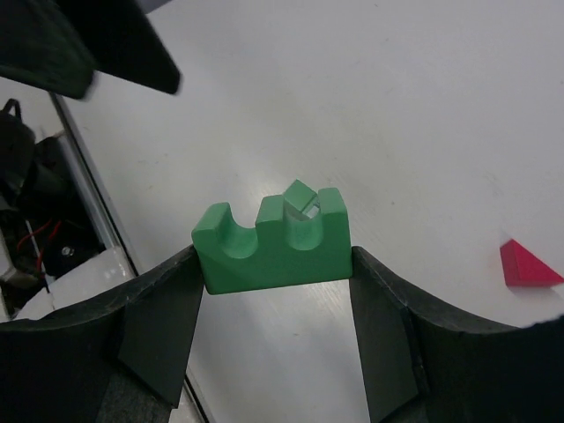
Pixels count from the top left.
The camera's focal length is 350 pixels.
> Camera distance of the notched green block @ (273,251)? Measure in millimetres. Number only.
132
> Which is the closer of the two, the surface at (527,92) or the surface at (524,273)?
surface at (524,273)
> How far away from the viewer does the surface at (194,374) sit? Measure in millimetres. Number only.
349
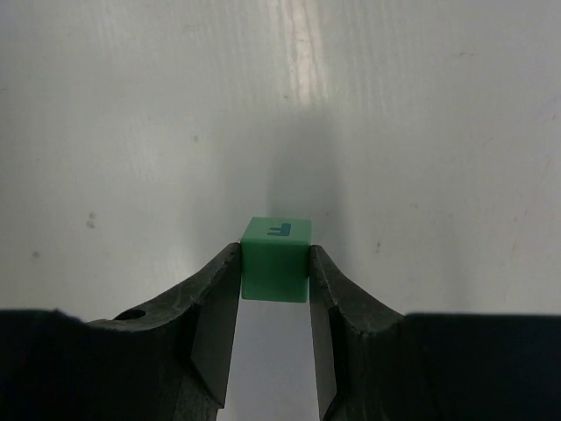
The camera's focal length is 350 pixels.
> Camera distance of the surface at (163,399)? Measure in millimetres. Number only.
65
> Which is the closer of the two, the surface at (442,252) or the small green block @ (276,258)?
small green block @ (276,258)
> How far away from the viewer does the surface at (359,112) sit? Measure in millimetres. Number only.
174
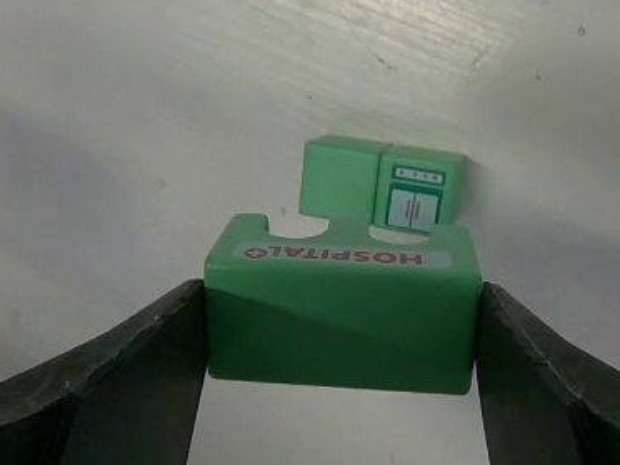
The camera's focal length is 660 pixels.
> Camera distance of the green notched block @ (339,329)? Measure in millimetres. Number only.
141
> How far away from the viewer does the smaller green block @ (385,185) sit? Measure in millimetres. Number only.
245
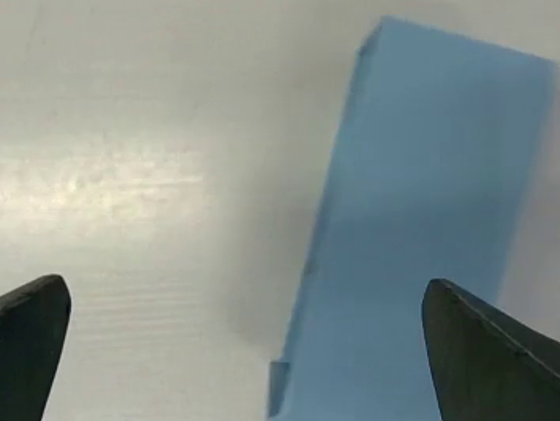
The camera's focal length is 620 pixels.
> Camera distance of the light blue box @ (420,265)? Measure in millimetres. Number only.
234
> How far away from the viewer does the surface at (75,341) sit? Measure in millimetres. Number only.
322
